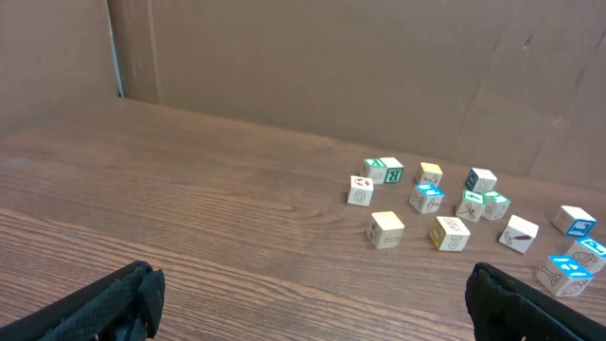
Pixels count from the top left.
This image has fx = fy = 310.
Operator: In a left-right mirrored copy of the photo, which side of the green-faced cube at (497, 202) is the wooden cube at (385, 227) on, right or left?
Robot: right
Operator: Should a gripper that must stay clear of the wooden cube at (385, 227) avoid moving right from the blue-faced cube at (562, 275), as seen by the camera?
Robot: no
